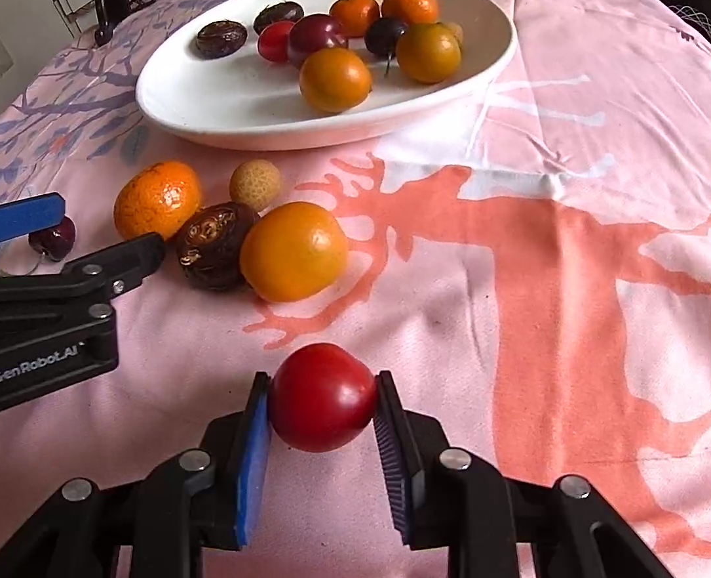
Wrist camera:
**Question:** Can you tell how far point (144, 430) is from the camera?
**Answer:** 13.6 centimeters

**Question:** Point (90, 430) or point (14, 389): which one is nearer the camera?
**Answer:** point (14, 389)

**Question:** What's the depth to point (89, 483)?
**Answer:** 6.2 centimeters

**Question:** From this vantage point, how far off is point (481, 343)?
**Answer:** 14.0 centimeters

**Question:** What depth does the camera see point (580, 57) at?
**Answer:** 22.9 centimeters

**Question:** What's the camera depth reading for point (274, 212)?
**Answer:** 14.5 centimeters

